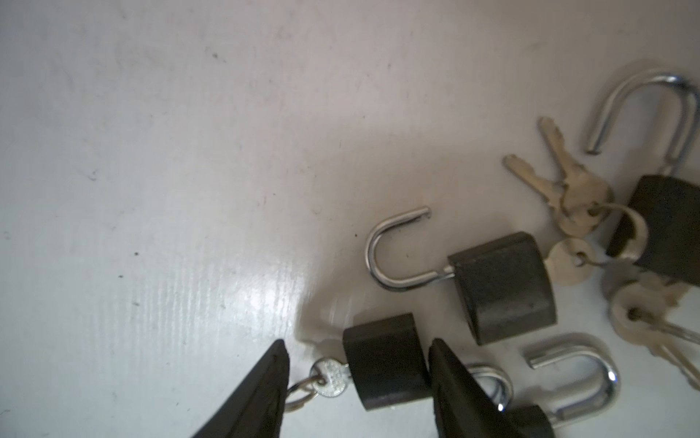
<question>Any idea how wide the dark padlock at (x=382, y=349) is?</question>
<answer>Something like 1.1 inches.</answer>
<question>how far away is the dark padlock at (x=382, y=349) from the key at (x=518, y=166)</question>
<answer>About 3.1 inches, straight-line.</answer>
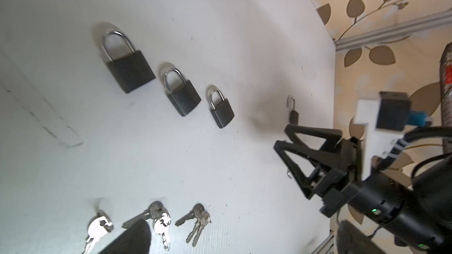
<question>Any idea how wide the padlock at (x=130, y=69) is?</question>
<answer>Something like 1.2 inches.</answer>
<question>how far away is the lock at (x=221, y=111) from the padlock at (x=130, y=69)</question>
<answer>About 4.7 inches, straight-line.</answer>
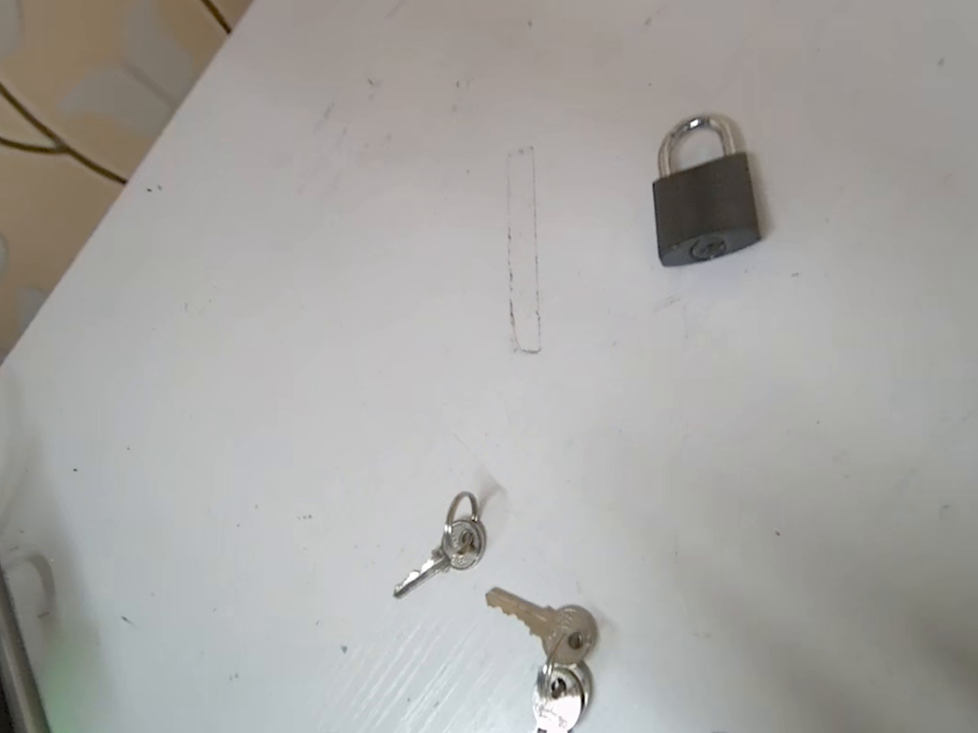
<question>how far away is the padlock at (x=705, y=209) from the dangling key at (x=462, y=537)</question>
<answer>About 5.1 inches, straight-line.</answer>
